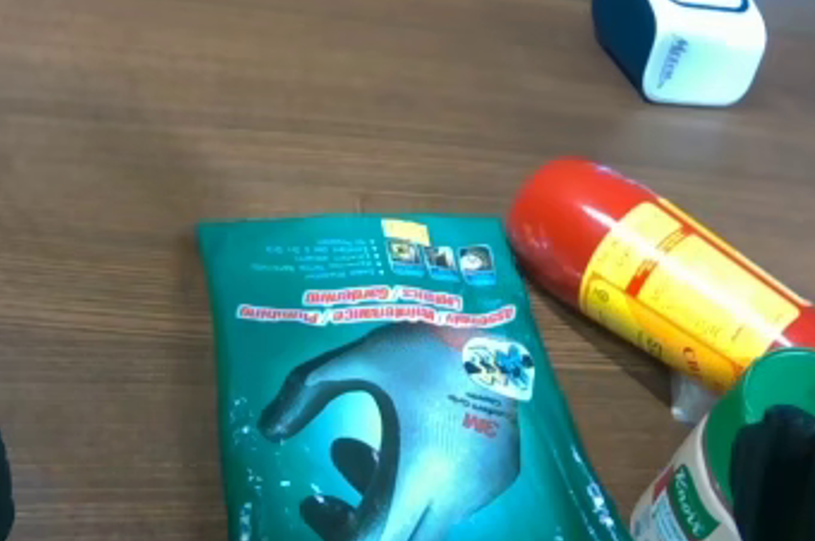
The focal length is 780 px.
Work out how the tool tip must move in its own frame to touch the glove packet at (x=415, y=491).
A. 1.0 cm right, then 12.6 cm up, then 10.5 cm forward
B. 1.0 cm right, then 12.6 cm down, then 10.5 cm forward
B
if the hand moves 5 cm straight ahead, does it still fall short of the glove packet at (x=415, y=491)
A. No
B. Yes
B
